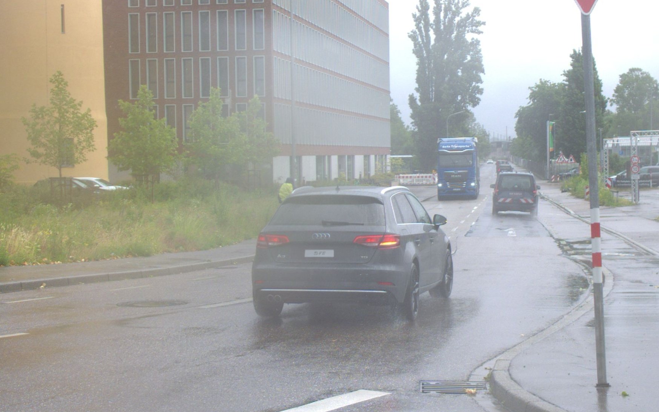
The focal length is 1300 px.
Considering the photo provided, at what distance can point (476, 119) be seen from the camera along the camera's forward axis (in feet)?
28.8

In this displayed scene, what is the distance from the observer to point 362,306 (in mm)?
12939

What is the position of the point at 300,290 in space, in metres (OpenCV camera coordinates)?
(-0.29, 0.84, 12.99)

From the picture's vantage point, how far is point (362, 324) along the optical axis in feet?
42.9

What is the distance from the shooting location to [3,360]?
10.6 metres

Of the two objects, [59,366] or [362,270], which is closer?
[59,366]

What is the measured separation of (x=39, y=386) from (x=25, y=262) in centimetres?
1277

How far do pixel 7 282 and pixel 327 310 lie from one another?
6.93 meters

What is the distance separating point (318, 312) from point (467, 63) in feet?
15.7

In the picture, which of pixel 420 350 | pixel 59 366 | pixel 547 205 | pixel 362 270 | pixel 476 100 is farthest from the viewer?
pixel 547 205

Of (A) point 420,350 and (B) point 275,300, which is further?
(B) point 275,300

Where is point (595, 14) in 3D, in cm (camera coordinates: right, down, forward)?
(178, -127, 868)

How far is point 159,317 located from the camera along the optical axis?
1344 cm

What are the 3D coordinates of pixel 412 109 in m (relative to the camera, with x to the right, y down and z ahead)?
(0.56, -0.65, 8.81)

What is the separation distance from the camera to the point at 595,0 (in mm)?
8634

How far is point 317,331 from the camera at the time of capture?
13.1 m

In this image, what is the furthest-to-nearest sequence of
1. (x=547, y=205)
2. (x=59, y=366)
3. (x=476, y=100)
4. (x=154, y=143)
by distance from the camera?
1. (x=154, y=143)
2. (x=547, y=205)
3. (x=59, y=366)
4. (x=476, y=100)

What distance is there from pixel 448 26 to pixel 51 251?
15286mm

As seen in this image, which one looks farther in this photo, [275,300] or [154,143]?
[154,143]

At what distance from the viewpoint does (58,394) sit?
8.84 metres

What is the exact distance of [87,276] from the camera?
19624 millimetres

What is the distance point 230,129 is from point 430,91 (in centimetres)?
5838

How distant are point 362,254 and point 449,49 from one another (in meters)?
4.53
